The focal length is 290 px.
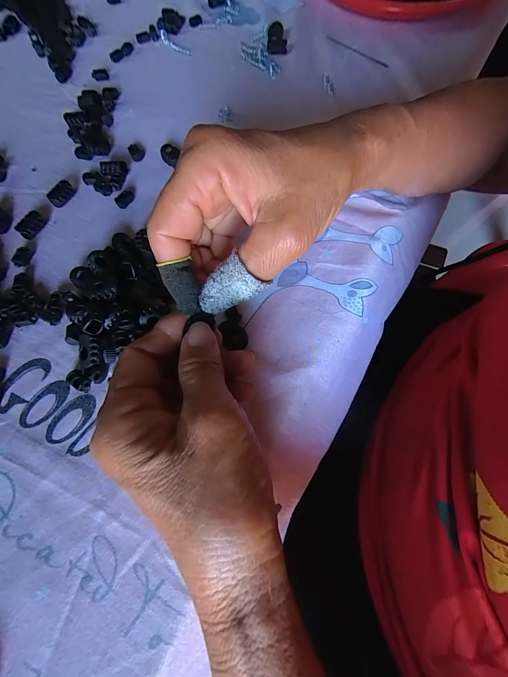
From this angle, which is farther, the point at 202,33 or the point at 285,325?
the point at 202,33

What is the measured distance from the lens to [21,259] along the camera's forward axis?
221 mm

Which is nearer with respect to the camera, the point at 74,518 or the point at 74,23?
the point at 74,518

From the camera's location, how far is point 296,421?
0.187m

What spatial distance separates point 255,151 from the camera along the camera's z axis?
5.15 inches

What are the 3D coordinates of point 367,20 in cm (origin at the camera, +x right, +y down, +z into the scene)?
(13.6, -38.1, 34.5)

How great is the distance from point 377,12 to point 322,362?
423 millimetres

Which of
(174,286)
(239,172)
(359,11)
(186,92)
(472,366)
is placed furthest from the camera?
(359,11)

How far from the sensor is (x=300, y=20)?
1.132 feet

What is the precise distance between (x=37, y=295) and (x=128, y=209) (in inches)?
3.88

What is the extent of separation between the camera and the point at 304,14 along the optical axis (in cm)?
34.7

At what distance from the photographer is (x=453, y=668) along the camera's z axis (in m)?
0.141

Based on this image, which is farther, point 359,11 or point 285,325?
point 359,11

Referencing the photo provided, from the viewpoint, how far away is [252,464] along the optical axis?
11.5 cm

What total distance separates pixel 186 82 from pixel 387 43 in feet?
0.794

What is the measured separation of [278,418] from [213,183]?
137 mm

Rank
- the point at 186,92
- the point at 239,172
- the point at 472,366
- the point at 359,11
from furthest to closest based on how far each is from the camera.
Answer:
the point at 359,11
the point at 186,92
the point at 472,366
the point at 239,172

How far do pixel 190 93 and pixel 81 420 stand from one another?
32.7 centimetres

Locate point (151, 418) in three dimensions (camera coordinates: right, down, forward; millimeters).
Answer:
(-45, 35, 126)

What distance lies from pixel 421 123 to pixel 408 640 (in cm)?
30.7

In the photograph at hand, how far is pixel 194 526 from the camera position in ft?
0.331

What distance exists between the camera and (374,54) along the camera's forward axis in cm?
32.4

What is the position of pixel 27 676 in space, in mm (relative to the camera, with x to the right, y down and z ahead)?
(-109, 163, 139)
